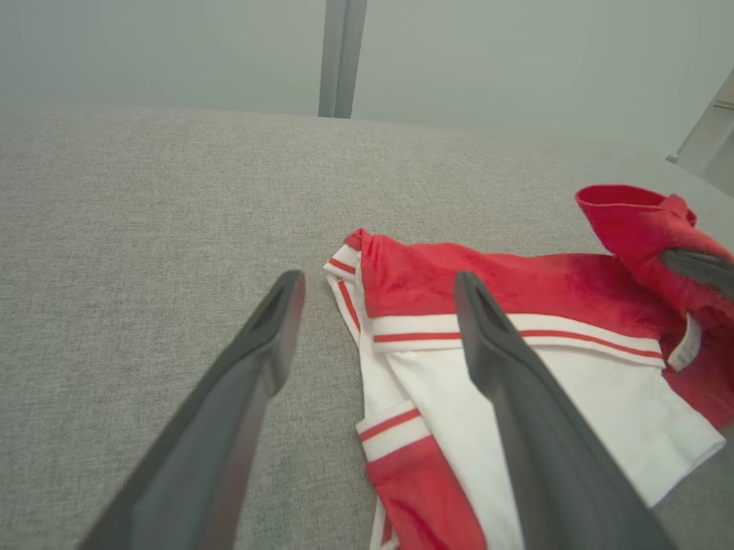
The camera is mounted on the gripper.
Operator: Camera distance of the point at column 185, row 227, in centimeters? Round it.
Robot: I'd estimate 22 cm.
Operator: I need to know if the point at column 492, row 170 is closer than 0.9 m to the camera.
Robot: Yep.
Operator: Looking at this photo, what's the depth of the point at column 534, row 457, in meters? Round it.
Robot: I'd say 0.06 m.
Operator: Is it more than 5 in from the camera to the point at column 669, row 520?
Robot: Yep.
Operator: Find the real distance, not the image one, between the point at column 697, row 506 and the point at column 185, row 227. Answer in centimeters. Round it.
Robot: Straight line: 31 cm.
